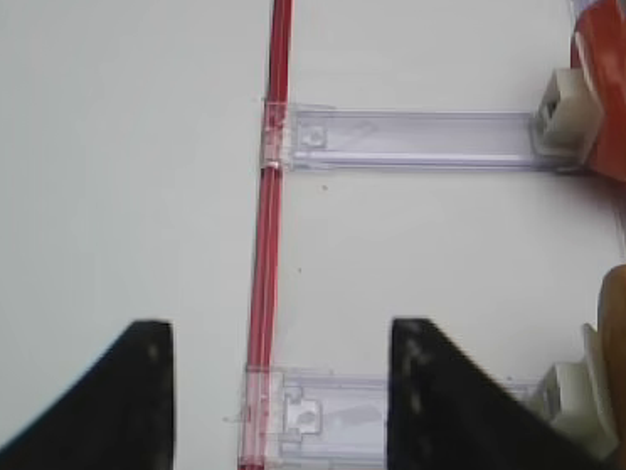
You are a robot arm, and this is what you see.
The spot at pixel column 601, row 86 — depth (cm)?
It's about 35.5 centimetres away.
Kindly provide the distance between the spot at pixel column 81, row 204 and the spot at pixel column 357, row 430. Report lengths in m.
Around 0.167 metres, point to point.
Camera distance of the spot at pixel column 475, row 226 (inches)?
Looks like 15.1 inches.
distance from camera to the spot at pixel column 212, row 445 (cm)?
33.2 centimetres.
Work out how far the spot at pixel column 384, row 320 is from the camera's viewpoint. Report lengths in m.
The camera is 0.359 metres from the spot at pixel column 384, row 320.
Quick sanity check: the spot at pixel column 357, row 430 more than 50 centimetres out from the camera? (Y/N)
N
